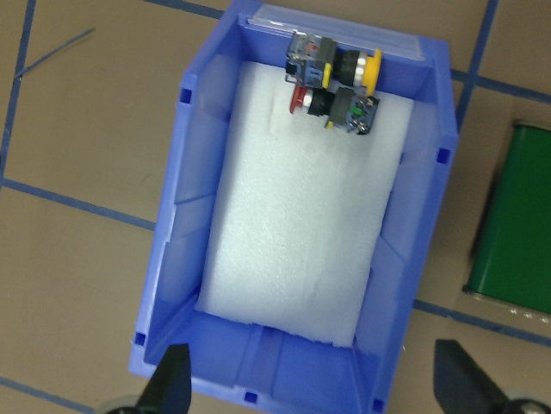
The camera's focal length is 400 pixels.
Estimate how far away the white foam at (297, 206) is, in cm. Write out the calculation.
Physical span ≈ 21.7 cm
Edges: (270, 325), (319, 118)
Apparent span = √((319 − 270)² + (325 − 118)²) = 213 px
Distance from the camera = focal length × physical span / apparent span = 400 × 21.7 / 213 = 40.8 cm
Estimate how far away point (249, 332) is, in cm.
40.6
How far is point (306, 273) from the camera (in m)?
0.41
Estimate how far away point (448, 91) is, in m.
0.31
